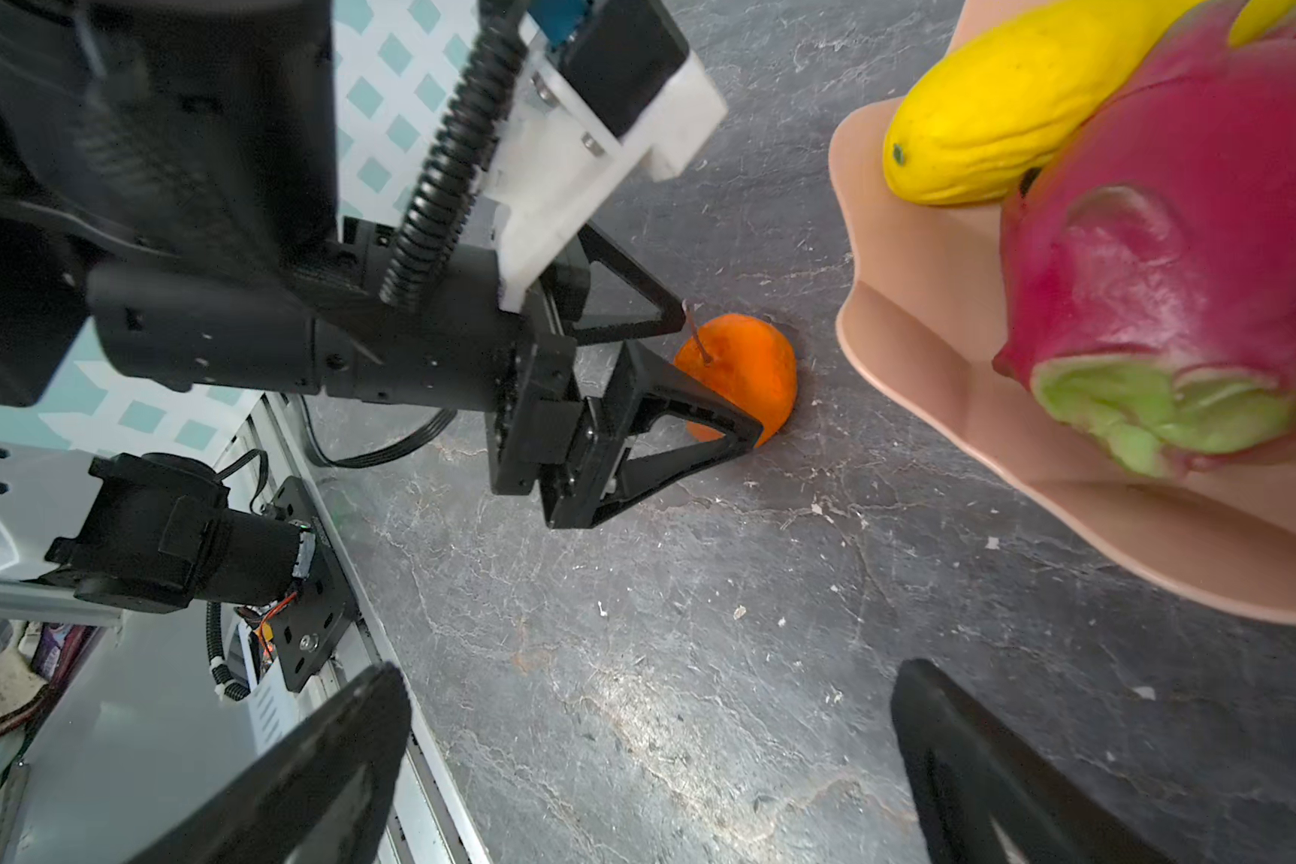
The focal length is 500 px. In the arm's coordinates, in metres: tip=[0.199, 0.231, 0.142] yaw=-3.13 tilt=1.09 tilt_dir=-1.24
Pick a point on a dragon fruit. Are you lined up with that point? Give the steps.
Dragon fruit: pixel (1196, 231)
Where the gripper would land if it went straight down: (823, 710)
Offset right in the picture ~ 0.120 m
Offset up in the picture ~ 0.083 m
Picture right, in the arm's axes = (cos(yaw), sin(yaw)) = (cos(-3.13), sin(-3.13)) = (-1.000, -0.012)
Picture up, in the arm's axes = (-sin(yaw), cos(yaw)) = (0.012, -1.000)
Move = offset right * picture right + offset up * picture up = 0.120 * (-1.000, -0.012) + 0.083 * (0.012, -1.000) = (-0.119, -0.084) m
Goal = tip + move = (0.199, 0.231) + (-0.119, -0.084) = (0.080, 0.147) m
Length of the move = sqrt((-0.119)**2 + (-0.084)**2) = 0.146 m
Lined up (within 0.02 m)? 0.146 >= 0.02, so no
